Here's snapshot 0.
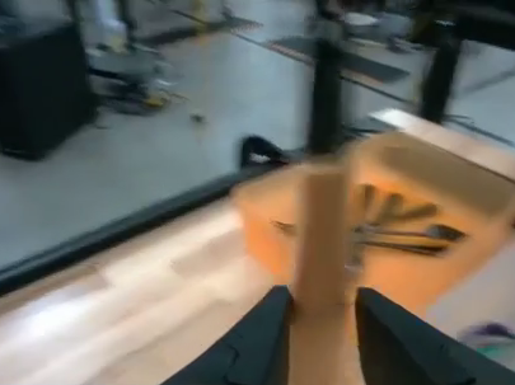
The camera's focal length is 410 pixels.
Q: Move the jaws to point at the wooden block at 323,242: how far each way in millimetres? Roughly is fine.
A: left 1, up 17
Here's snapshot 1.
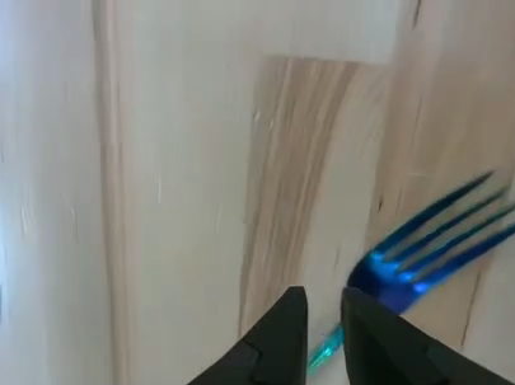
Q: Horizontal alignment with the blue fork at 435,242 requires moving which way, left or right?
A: right
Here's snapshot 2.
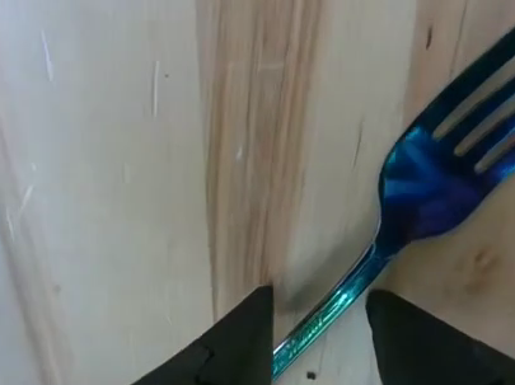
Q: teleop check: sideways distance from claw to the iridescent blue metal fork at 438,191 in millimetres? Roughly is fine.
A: right 22
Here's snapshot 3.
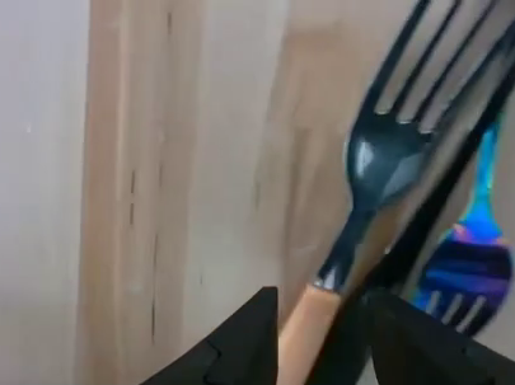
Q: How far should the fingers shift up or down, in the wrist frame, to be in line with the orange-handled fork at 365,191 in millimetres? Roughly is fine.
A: up 28
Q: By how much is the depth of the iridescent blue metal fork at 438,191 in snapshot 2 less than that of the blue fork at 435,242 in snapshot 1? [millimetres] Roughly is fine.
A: 52
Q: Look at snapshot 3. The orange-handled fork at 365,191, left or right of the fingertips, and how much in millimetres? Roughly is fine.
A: right 11
